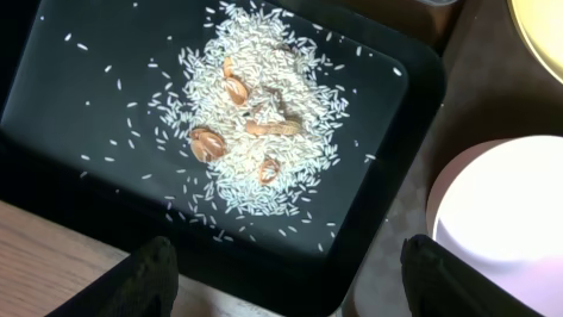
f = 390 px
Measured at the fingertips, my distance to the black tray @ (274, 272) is 7.7 inches.
